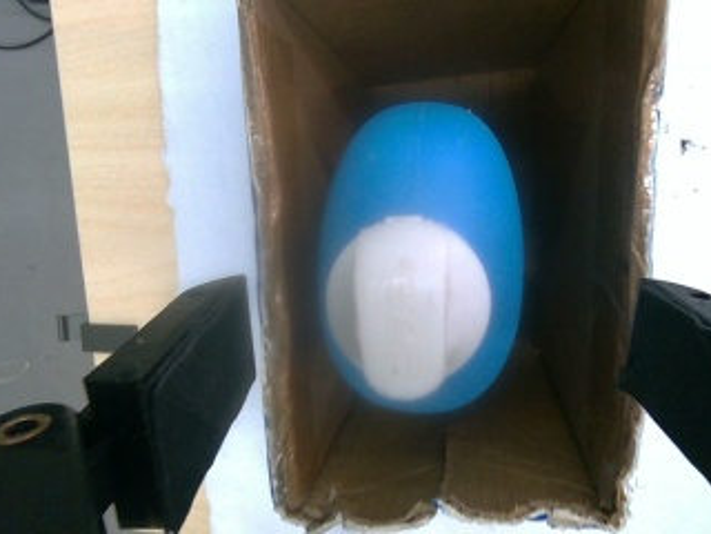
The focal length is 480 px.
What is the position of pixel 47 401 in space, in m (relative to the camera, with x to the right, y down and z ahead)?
(-0.701, 0.307, 1.150)

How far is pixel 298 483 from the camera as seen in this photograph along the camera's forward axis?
5.54 inches

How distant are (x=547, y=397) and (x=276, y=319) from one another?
0.109m

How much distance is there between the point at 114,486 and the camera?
0.069 metres

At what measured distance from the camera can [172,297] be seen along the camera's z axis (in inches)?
13.52

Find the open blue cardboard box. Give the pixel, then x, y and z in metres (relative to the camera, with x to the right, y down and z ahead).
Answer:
(287,334), at (-0.019, 0.019, 0.140)

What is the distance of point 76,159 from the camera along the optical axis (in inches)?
13.63

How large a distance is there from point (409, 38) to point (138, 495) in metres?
0.174

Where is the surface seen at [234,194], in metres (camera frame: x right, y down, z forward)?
(-0.076, -0.046, 0.310)

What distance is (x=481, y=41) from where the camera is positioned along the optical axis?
19.6cm

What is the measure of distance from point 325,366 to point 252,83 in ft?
0.300

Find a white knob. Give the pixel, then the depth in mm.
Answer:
[423,261], 117 mm

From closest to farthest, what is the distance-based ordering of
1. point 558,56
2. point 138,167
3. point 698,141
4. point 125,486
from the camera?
point 125,486, point 558,56, point 698,141, point 138,167

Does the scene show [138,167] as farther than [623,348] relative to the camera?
Yes

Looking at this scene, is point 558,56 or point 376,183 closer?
point 376,183

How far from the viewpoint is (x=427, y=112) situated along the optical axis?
12.1 centimetres

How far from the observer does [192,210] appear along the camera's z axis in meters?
0.320

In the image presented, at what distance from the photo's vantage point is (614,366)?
0.391ft

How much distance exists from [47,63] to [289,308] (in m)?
1.189
